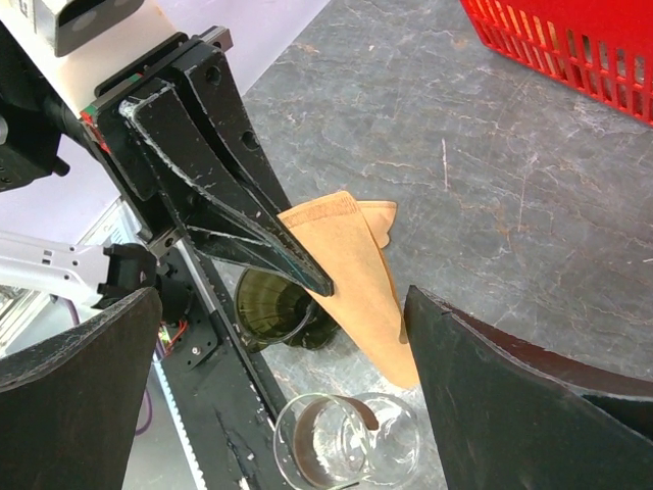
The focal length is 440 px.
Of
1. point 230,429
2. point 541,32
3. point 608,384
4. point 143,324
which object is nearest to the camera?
point 608,384

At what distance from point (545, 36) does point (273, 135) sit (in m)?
0.375

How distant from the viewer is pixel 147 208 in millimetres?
218

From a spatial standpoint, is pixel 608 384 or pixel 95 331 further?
pixel 95 331

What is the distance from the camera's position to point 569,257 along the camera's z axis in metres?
0.419

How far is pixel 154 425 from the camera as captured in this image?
0.579 m

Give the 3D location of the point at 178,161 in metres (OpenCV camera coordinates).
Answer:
(-0.062, -0.035, 0.178)

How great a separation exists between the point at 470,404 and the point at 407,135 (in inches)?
19.07

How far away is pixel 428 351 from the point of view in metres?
0.128

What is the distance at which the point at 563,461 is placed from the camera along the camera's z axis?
2.71 inches

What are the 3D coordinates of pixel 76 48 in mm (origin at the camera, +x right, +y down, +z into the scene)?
(-96, -75, 160)

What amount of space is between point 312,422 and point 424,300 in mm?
282

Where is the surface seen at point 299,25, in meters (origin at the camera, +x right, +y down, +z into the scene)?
(-0.046, -0.366, 0.728)

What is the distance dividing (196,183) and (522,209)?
367mm

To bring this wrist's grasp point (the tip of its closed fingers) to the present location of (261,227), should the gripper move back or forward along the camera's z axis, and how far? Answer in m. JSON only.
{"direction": "forward", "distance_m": 0.050}

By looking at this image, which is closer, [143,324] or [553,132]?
[143,324]

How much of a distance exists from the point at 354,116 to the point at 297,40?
0.710 ft

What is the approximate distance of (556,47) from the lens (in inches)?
16.32

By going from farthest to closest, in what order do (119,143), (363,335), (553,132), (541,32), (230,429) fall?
(230,429) → (553,132) → (541,32) → (363,335) → (119,143)

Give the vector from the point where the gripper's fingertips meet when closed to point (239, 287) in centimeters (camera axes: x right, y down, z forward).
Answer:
(-8.2, 2.9, 33.6)

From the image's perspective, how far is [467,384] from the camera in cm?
10.1

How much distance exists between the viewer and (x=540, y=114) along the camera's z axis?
1.571ft

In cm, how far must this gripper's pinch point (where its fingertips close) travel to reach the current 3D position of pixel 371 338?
8.8

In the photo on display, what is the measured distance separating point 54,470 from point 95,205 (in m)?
0.829

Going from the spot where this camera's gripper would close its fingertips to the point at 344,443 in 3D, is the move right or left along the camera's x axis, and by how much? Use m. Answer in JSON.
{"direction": "right", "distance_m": 0.030}

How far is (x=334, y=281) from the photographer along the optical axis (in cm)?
21.2
